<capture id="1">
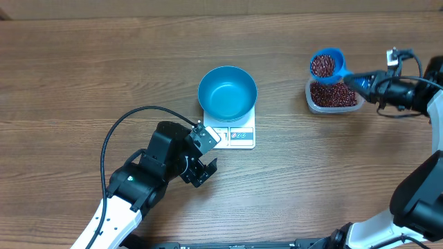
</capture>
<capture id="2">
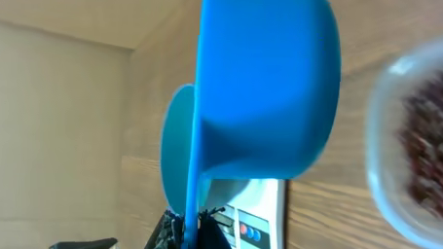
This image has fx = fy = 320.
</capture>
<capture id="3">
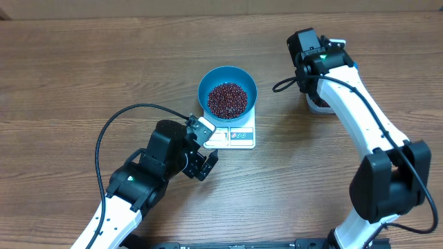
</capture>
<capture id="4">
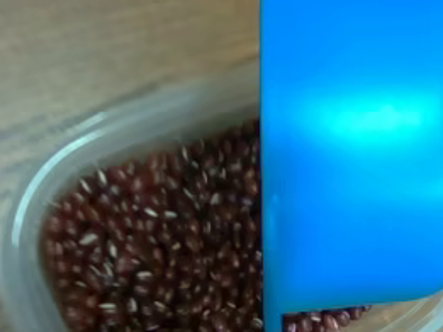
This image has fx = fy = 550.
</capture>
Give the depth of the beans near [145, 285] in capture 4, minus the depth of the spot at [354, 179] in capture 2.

-104 mm

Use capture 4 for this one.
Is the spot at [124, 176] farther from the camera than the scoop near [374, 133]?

yes

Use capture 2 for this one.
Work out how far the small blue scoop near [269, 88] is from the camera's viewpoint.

about 92 mm

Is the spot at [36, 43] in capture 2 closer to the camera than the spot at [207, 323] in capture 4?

no

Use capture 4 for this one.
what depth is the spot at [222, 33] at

about 271 mm

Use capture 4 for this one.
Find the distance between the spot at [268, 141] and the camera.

about 90 mm

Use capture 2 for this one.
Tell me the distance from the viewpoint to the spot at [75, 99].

about 1002 mm

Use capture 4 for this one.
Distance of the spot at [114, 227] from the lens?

about 195 mm

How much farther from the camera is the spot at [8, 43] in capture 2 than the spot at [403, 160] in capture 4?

783 mm

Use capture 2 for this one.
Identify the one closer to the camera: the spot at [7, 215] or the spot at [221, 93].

the spot at [221, 93]

